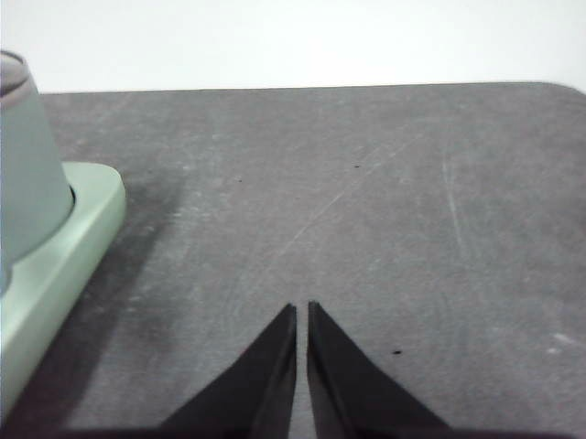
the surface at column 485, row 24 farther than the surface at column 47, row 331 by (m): 0.40
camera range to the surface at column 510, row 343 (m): 0.25
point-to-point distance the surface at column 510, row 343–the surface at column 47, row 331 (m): 0.27
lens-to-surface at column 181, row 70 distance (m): 0.67
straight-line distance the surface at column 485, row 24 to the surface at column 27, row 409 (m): 0.71
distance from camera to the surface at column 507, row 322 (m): 0.27
